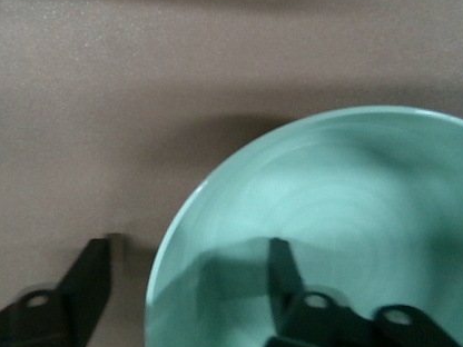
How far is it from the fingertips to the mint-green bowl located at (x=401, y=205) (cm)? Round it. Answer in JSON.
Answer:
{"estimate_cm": 8}
